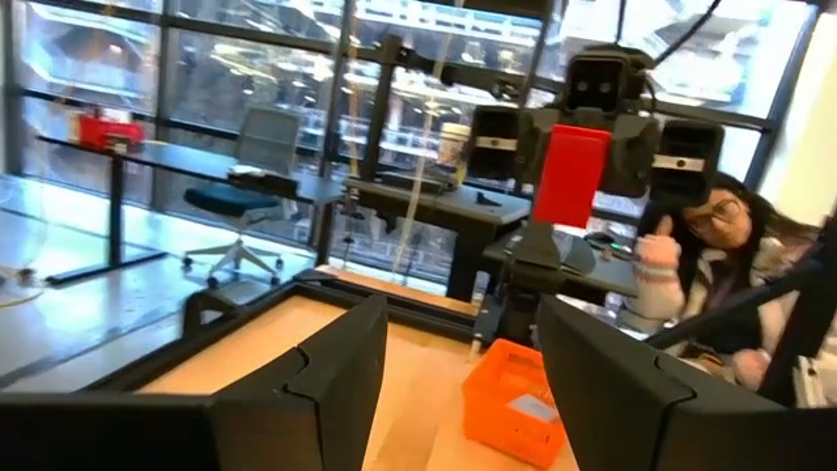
- the red block at (577, 152) width, estimated (cm): 3.5
- the red block at (577, 152) tip-to-tip length (cm): 6.3
